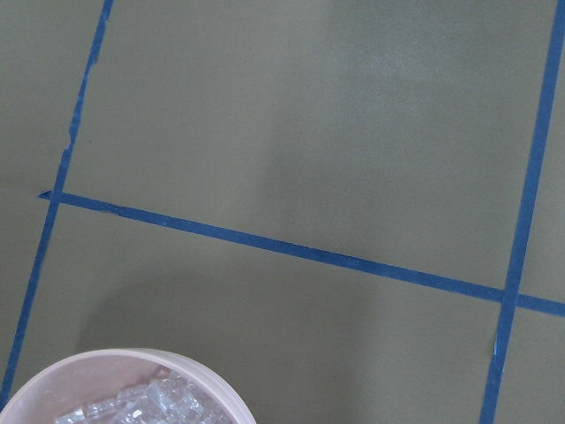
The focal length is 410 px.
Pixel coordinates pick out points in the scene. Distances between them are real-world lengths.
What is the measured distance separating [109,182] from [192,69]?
0.427 feet

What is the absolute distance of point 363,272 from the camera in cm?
33.3

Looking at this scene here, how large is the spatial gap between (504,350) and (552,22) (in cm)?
26.5

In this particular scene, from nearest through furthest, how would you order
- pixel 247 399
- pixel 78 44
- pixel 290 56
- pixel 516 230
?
pixel 516 230
pixel 247 399
pixel 290 56
pixel 78 44

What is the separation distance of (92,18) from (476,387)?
0.476m

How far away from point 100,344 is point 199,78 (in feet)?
0.839

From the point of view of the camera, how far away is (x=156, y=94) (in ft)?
1.245

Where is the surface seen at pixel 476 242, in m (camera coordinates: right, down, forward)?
(0.152, 0.025, 0.322)

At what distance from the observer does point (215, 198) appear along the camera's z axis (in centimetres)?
36.0

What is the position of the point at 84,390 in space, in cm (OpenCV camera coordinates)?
(-15.6, 14.1, 31.9)

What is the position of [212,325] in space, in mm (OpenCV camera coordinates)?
(-61, 98, 349)

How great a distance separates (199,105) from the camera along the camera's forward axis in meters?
0.371

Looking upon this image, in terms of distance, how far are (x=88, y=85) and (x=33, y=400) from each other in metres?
0.276

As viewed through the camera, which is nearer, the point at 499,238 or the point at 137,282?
the point at 499,238

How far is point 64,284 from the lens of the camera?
0.376 m

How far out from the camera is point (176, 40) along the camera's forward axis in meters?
0.382

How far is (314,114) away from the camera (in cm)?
35.3

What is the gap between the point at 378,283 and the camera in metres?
0.330

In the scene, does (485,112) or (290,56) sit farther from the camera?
(290,56)

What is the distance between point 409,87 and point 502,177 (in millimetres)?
104

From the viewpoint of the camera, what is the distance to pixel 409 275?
0.327m

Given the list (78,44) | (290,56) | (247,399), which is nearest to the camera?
(247,399)
